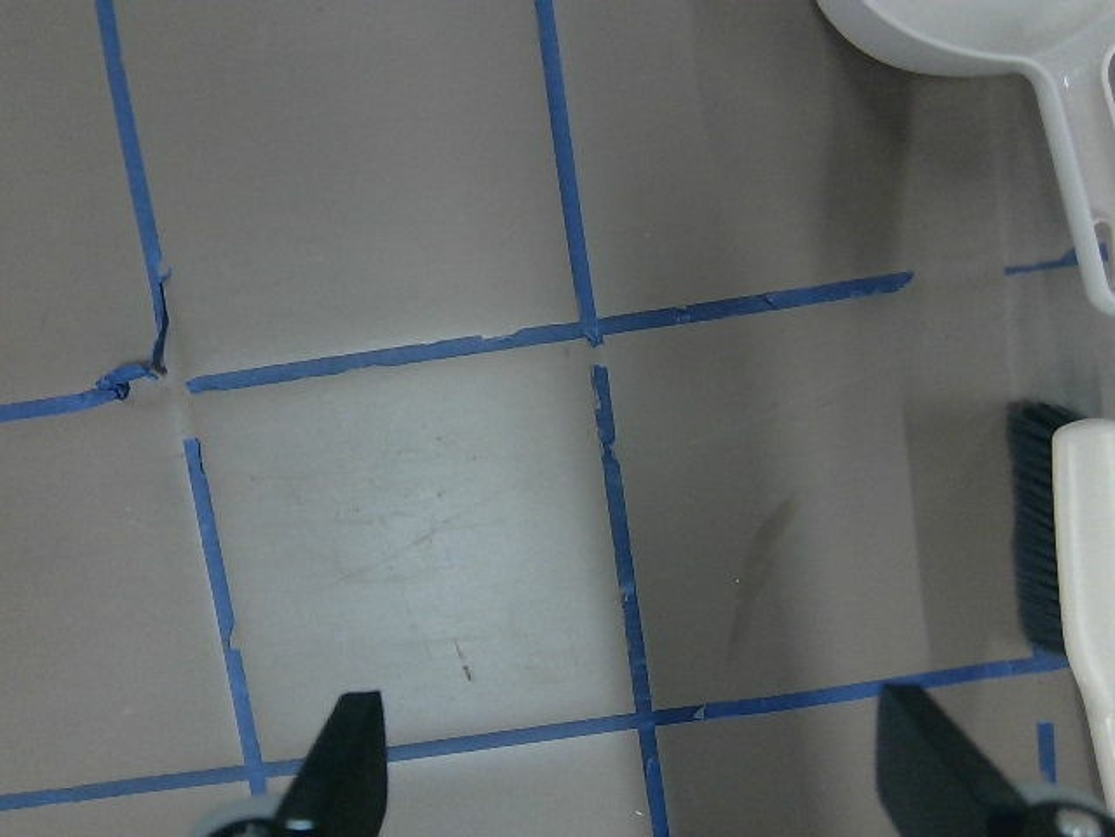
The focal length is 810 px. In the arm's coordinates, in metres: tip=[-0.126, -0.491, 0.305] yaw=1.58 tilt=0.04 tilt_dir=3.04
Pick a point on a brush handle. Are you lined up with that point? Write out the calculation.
Brush handle: at (1082, 443)
Where the gripper would land: (585, 482)
Gap right in the picture ≈ 0.254 m
Gap up in the picture ≈ 0.022 m
Picture right, in the arm's axes = (cos(yaw), sin(yaw)) = (cos(1.58), sin(1.58)) = (-0.009, 1.000)
Picture up, in the arm's axes = (-sin(yaw), cos(yaw)) = (-1.000, -0.009)
Move = gap right · picture right + gap up · picture up = 0.254 · (-0.009, 1.000) + 0.022 · (-1.000, -0.009) = (-0.024, 0.254) m
New position = tip + move = (-0.126, -0.491) + (-0.024, 0.254) = (-0.150, -0.237) m
Length of the move = √((-0.024)² + 0.254²) = 0.255 m
Lined up (within 0.02 m)? 0.255 ≥ 0.02, so no
